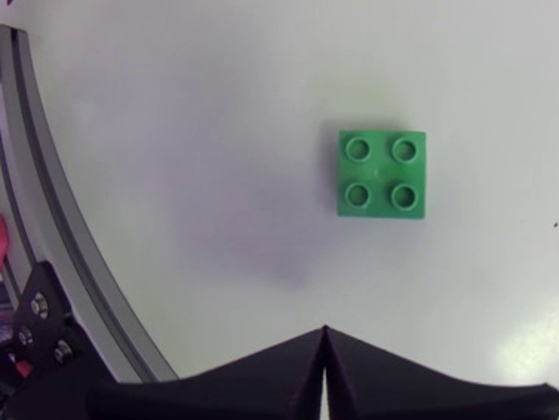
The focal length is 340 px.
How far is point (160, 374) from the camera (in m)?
0.157
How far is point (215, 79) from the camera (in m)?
0.143
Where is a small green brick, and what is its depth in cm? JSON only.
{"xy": [380, 168], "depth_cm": 11.5}
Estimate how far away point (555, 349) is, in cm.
12.5
